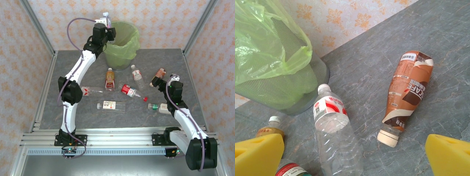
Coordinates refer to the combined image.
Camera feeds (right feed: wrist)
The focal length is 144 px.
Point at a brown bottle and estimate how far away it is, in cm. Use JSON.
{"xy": [408, 88], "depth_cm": 22.6}
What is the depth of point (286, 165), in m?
0.28
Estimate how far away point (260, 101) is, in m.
0.35
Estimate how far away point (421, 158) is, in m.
0.21
